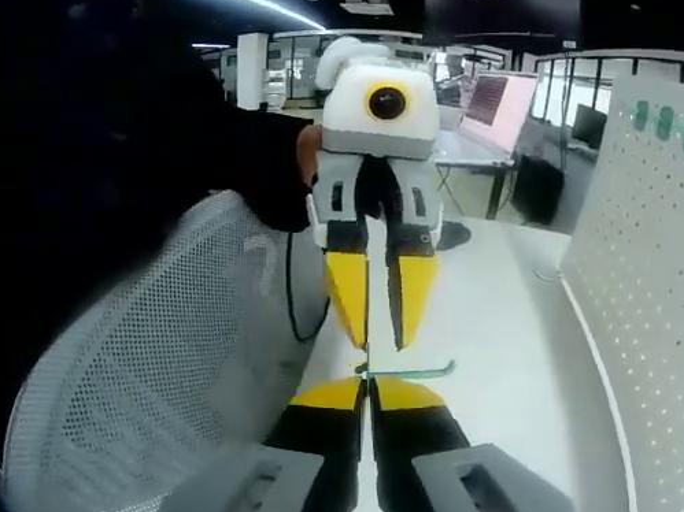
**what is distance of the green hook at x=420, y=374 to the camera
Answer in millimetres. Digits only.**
290

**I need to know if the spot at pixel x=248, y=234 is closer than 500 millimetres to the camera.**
yes

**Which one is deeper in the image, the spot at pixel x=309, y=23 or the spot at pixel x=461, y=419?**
spot at pixel x=309, y=23

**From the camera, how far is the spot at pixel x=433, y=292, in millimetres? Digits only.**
401

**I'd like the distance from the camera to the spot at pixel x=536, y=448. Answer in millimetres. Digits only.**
194

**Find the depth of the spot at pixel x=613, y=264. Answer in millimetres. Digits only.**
264

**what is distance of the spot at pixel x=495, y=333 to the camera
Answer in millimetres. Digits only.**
332

